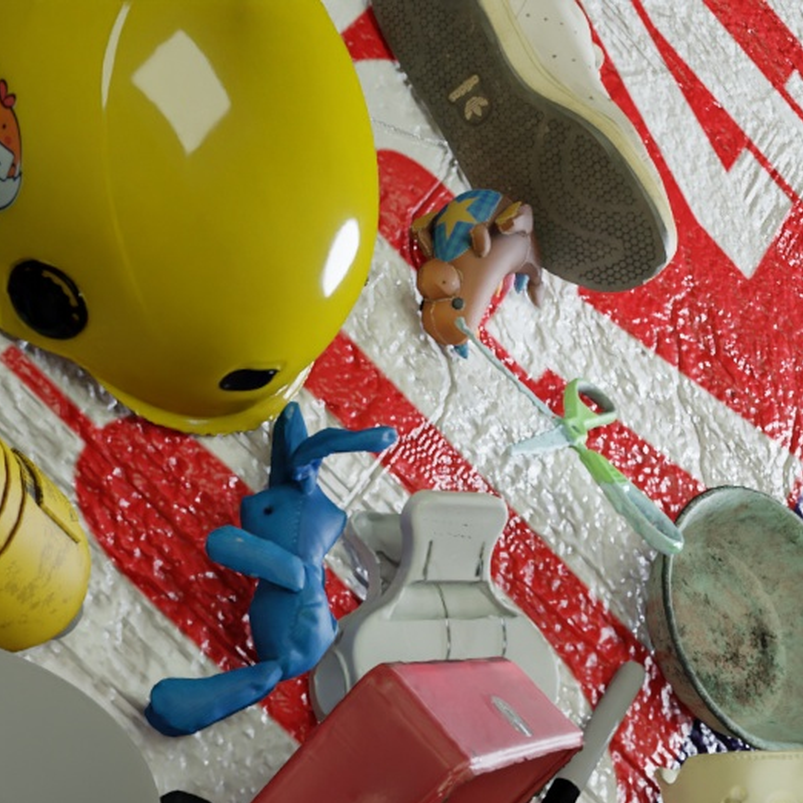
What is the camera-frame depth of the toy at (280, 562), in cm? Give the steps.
Opposite edges: (297, 403), (177, 736)
Actual size across the view ≈ 15.5 cm
Size in the image = √((297 - 177)² + (736 - 403)²) = 354 px
Focal length ≈ 1410 px
Depth = focal length × actual size / size in the image = 1410 × 15.5 / 354 = 61.7 cm
